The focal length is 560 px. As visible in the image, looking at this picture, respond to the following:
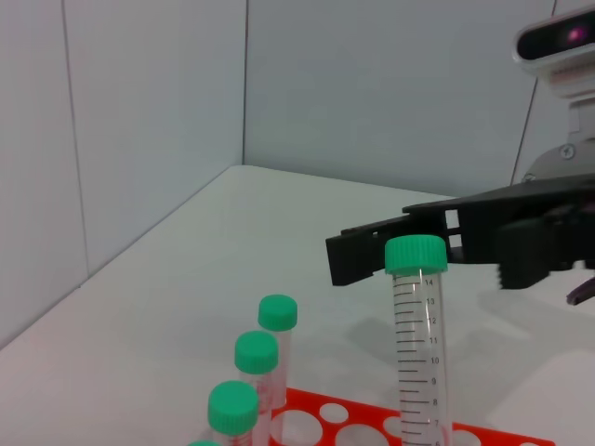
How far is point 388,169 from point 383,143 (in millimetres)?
37

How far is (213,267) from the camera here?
1.803ft

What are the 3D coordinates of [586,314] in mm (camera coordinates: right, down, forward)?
(271, 82, 526)

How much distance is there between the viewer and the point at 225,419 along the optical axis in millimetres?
225

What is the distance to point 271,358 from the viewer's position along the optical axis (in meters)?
0.261

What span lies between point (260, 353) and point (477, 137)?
562 millimetres

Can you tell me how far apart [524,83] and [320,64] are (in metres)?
0.252

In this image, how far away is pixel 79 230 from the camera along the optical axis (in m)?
0.488

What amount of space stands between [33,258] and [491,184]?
0.563 metres

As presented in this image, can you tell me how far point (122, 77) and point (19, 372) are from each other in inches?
10.18

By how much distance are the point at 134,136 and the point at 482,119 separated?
0.433 metres

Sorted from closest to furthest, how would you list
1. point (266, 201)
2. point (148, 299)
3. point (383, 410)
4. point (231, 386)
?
point (231, 386)
point (383, 410)
point (148, 299)
point (266, 201)

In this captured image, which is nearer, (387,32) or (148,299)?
(148,299)

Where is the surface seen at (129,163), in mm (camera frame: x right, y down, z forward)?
(-154, -59, 541)

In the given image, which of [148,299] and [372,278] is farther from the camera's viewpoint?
[372,278]

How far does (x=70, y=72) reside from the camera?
438 millimetres

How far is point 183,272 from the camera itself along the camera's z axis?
1.754ft

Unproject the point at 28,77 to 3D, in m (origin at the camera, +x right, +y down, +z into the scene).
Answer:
(-0.183, -0.103, 0.399)

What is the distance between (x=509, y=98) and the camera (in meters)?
0.703

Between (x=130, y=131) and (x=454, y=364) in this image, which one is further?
(x=130, y=131)

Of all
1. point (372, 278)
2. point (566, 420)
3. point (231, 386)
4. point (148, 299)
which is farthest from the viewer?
point (372, 278)

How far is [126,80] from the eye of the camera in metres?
0.511

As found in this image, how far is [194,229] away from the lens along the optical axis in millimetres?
617
